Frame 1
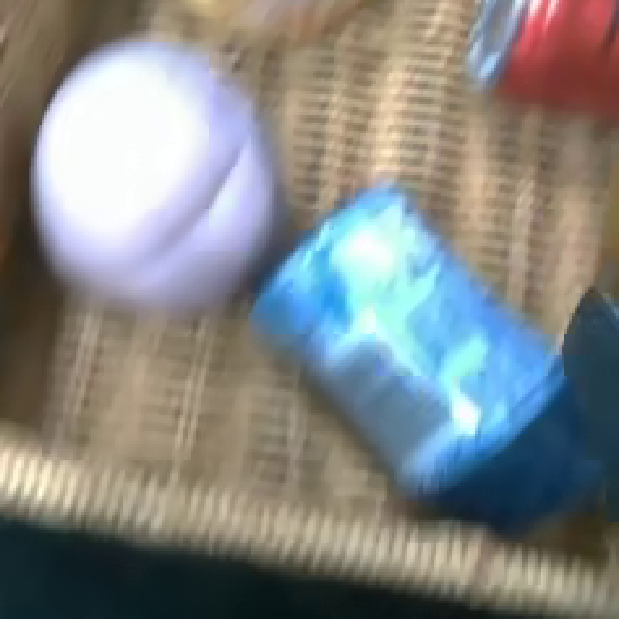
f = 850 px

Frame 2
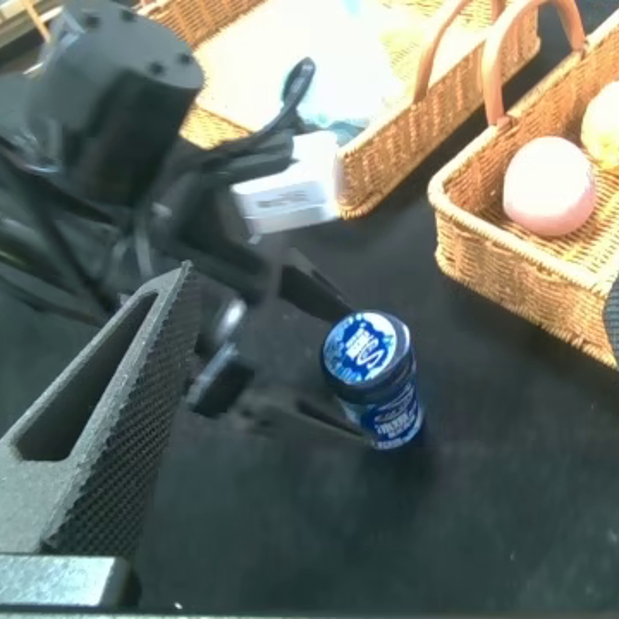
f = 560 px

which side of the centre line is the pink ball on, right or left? right
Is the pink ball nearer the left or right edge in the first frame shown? left
